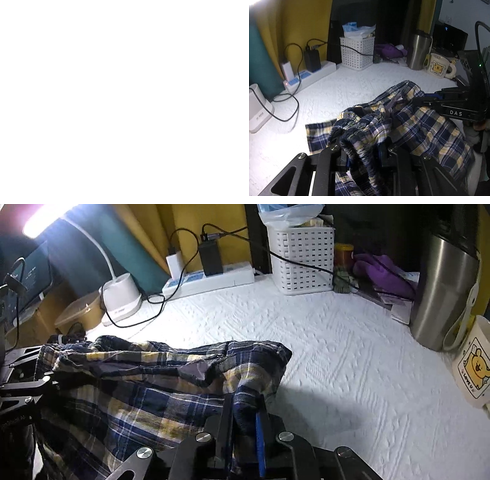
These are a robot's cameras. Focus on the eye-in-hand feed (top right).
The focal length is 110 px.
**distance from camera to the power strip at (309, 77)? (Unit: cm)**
29.4 cm.

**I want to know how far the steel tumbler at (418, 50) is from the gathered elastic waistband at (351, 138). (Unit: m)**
roughly 0.411 m

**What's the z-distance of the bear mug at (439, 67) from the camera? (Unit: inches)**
I'd estimate 14.5 in.

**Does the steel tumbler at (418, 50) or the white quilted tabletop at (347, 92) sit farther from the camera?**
The steel tumbler lies farther out.

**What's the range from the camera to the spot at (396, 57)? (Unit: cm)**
Its depth is about 46.1 cm.

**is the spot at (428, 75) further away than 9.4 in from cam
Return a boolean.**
true

